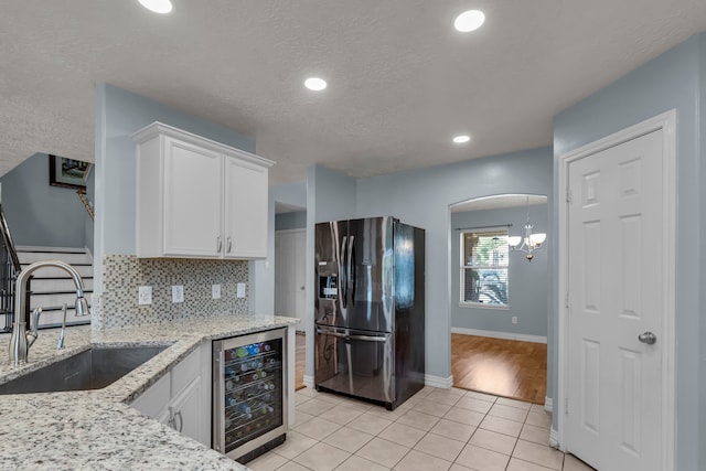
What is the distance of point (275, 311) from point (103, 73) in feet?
17.4

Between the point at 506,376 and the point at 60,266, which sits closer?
the point at 60,266

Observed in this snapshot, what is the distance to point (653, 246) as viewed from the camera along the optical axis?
1.98m

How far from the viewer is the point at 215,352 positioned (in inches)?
85.4

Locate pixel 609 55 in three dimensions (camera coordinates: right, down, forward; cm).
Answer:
(137, -96, 195)

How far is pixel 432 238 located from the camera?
13.6ft

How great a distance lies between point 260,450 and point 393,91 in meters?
2.58

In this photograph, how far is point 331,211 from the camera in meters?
4.31

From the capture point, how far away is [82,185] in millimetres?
6000

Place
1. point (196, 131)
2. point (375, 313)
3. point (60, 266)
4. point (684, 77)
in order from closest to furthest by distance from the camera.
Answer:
point (60, 266) < point (684, 77) < point (196, 131) < point (375, 313)

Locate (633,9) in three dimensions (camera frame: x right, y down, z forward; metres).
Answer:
(1.23, -0.99, 1.59)

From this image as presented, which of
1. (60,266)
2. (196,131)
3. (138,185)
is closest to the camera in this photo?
(60,266)

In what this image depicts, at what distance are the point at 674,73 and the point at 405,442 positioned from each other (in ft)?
9.30

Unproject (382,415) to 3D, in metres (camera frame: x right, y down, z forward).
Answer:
(0.26, 1.60, 3.24)

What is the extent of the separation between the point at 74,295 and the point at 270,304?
2.58m

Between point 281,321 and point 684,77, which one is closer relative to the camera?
point 684,77

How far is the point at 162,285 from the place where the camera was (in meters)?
2.48

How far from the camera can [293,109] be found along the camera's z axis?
266 cm

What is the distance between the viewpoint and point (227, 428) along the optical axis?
2.29m

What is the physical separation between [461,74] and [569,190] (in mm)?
1175

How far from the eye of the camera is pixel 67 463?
2.30 ft

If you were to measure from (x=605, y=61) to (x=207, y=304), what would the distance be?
118 inches

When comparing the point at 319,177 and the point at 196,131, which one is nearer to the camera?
the point at 196,131
